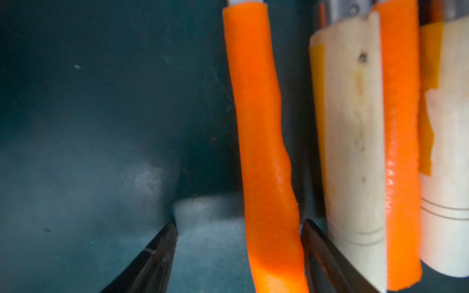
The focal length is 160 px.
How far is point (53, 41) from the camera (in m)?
0.06
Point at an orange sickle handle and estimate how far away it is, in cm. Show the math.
Pixel: (276, 252)
Edge pixels: (240, 152), (284, 146)
Span in pixels = sqrt((284 - 240)^2 + (152 - 146)^2) = 44 px
Actual span: about 1.9 cm
Distance = focal length * actual span / span in pixels = 160 * 1.9 / 44 = 6.9 cm
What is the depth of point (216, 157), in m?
0.09
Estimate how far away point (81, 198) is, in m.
0.09
